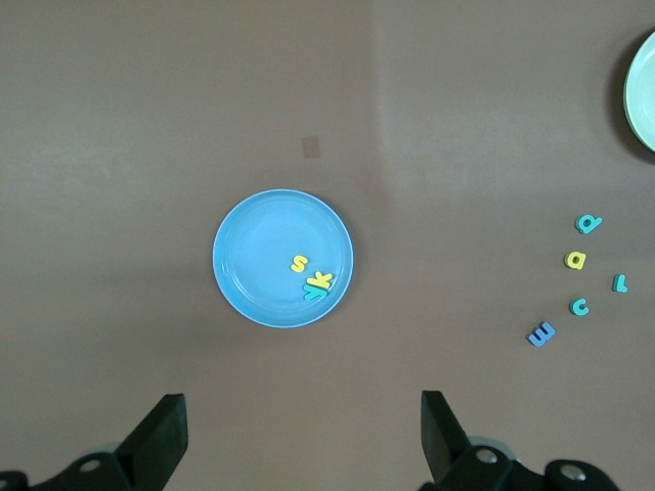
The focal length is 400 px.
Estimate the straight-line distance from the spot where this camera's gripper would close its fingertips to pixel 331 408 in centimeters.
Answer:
48.2

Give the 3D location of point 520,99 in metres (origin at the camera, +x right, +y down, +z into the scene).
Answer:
(0.265, -0.210, 0.551)

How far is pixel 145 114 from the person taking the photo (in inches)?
21.74

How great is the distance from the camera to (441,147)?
56.0 cm

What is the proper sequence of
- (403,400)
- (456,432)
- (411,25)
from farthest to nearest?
(403,400) > (411,25) > (456,432)

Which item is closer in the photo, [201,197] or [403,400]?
[201,197]

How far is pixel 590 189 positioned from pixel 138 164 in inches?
25.54

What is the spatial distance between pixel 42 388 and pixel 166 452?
2.067ft

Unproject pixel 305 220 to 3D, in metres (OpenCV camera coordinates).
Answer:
(-0.036, -0.042, 0.569)

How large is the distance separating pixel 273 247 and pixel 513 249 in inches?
13.77

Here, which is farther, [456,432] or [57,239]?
[57,239]

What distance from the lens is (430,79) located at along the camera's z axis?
547 millimetres

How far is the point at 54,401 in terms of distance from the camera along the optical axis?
608mm

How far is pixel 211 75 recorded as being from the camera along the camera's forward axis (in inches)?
21.48

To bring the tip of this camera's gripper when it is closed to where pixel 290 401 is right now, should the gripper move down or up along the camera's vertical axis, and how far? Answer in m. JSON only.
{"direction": "down", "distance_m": 0.171}

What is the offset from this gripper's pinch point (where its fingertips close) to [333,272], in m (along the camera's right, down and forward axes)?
(0.014, -0.029, 0.412)

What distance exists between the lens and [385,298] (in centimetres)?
58.8

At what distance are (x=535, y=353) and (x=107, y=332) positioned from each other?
649 mm

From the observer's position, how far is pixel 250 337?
59.5 centimetres

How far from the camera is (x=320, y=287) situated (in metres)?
0.577

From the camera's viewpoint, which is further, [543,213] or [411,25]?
[543,213]

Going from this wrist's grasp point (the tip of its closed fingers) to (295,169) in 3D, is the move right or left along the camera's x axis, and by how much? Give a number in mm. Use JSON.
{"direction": "left", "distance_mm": 40}

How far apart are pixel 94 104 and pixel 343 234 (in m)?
0.393

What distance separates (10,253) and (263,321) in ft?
1.267

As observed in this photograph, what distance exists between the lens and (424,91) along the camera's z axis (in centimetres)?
54.9

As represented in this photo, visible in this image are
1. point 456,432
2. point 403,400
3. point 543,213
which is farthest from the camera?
point 403,400

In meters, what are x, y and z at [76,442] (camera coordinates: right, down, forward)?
(-0.400, 0.302, 0.617)
